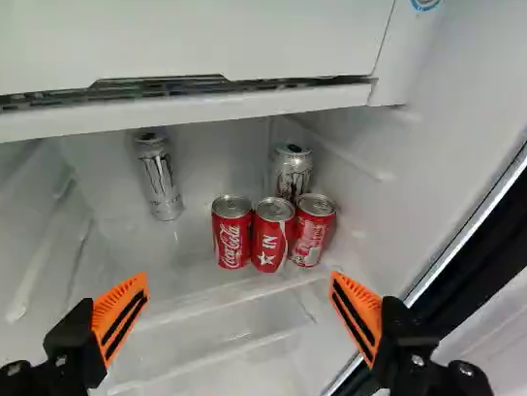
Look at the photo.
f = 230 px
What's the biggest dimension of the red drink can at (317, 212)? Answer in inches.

4.3 in.

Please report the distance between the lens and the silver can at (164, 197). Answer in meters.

That's 0.420 m.

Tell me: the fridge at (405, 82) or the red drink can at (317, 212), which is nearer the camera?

The fridge is nearer.

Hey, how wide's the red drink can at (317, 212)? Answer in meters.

Close to 0.056 m.

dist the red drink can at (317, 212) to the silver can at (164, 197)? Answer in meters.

~0.267 m

